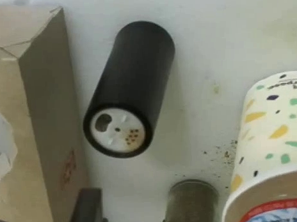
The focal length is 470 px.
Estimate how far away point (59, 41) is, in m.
0.306
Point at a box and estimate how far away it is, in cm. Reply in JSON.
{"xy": [38, 136], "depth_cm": 28.5}
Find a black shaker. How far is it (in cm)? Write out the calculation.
Location: (134, 85)
Endpoints: (100, 79), (163, 100)
Size in pixels = sqrt((163 - 100)^2 + (100 - 79)^2) = 66 px
Physical size ≈ 3.6 cm
Depth = focal length * physical size / size in pixels = 470 * 3.6 / 66 = 25.6 cm
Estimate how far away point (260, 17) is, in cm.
28.9
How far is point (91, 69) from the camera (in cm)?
33.1
